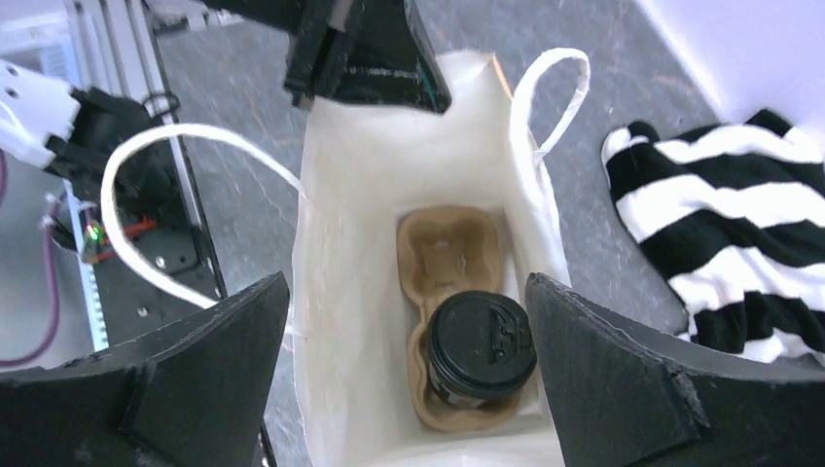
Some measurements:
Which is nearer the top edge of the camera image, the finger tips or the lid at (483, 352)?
The finger tips are nearer the top of the camera image than the lid at (483, 352).
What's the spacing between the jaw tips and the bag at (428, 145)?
Approximately 0.208 m.
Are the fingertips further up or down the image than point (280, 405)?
The fingertips are further up in the image.
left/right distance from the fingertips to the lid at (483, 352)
0.059 m to the right, more or less.
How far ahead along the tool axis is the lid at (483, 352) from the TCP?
Around 0.056 m forward.
